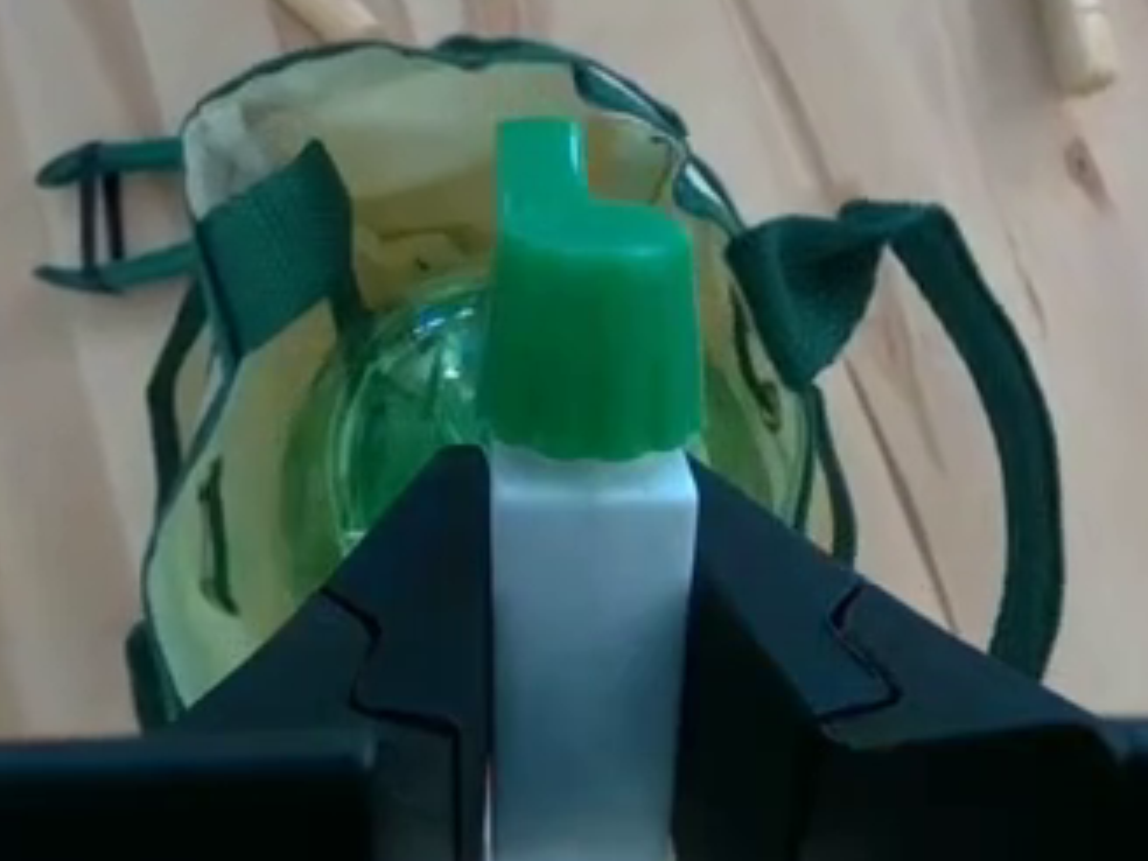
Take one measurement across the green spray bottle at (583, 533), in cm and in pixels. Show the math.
Real size ≈ 1.4 cm
Endpoints: (491, 533), (694, 533)
Apparent size = 694 - 491 = 203 px
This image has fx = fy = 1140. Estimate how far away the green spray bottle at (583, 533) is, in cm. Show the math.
Distance = focal length · real size / apparent size = 1140 · 1.4 / 203 = 7.9 cm
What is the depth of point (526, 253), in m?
0.083
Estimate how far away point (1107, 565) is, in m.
0.308
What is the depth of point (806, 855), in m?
0.062
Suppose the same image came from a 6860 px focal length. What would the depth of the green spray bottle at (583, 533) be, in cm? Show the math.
Distance = focal length · real size / apparent size = 6860 · 1.4 / 203 = 47.3 cm
